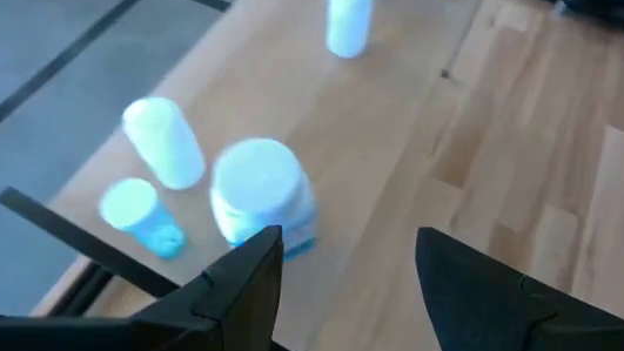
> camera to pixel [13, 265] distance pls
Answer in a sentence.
Along the camera's viewing axis, pixel [13, 265] is 123.1 centimeters out.
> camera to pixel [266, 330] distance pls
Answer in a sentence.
Along the camera's viewing axis, pixel [266, 330] is 8.3 centimeters out.
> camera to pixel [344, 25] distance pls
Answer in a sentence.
Along the camera's viewing axis, pixel [344, 25] is 29.0 centimeters out.
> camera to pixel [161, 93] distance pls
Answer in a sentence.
Along the camera's viewing axis, pixel [161, 93] is 30.2 centimeters out.
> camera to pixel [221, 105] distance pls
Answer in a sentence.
Along the camera's viewing axis, pixel [221, 105] is 29.6 centimeters out.
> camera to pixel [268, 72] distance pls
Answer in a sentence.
Along the camera's viewing axis, pixel [268, 72] is 31.1 centimeters out.
